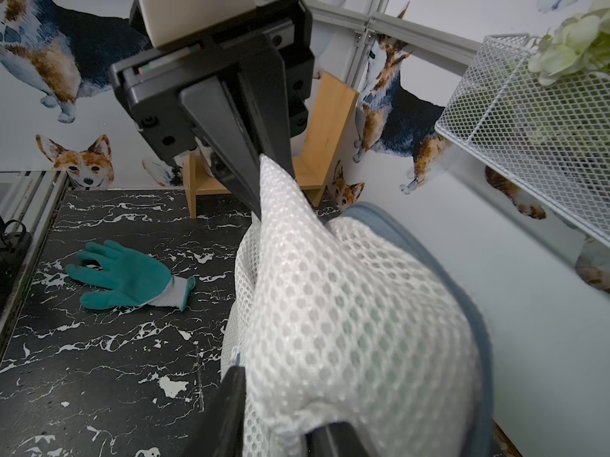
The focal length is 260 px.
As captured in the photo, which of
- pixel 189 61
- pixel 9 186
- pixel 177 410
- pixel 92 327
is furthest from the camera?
pixel 9 186

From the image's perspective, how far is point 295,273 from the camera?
0.084 metres

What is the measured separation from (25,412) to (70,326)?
0.110 m

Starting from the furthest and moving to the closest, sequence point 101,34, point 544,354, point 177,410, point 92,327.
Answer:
point 101,34, point 544,354, point 92,327, point 177,410

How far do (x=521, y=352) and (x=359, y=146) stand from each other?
537mm

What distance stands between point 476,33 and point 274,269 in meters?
0.587

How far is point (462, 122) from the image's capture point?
0.369 meters

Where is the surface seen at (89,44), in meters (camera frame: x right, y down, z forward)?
(-0.431, -0.344, 0.468)

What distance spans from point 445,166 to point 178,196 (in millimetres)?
615

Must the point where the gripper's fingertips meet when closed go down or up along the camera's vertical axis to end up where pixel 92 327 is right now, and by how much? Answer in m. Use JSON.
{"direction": "down", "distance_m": 0.097}

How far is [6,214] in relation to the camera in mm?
460

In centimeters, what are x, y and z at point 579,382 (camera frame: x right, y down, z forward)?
(37.6, 19.9, 40.0)

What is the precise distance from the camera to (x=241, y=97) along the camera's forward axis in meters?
0.140

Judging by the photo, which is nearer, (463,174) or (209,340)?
(209,340)

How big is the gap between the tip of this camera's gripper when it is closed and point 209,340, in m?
0.376

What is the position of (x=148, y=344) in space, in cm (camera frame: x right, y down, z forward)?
(-25.1, 17.4, 38.0)

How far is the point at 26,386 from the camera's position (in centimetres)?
29.9

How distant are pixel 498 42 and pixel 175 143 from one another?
0.382 metres

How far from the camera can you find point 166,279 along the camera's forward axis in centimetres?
45.5

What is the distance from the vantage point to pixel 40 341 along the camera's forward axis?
33.7cm

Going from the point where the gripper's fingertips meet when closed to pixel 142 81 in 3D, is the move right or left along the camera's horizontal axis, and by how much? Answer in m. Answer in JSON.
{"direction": "left", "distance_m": 0.074}

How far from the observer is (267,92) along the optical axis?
0.136 metres

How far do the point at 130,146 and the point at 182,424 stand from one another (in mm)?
602

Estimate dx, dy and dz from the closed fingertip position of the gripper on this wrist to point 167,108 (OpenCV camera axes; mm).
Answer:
(-65, -113, 40)

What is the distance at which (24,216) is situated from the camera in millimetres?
470

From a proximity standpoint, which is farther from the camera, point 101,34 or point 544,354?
point 101,34

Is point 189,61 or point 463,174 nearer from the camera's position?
point 189,61
